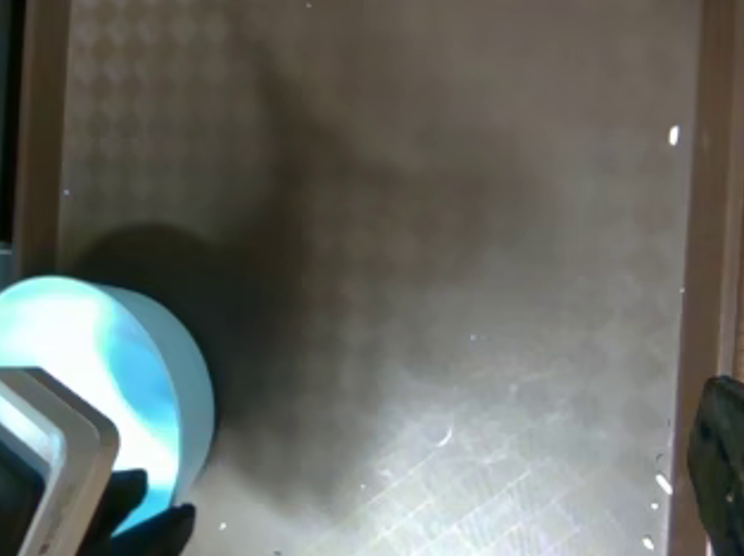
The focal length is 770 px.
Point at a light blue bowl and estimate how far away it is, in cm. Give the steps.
Position in the image: (93, 333)
Opposite edges: (10, 288), (196, 471)
Apparent size = √((196 - 10)² + (471 - 288)²) = 261 px
Actual size ≈ 11.0 cm
Depth = focal length × actual size / apparent size = 770 × 11.0 / 261 = 32.5 cm
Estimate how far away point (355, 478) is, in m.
0.309
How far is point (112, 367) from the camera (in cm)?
31.1
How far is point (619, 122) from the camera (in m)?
0.272
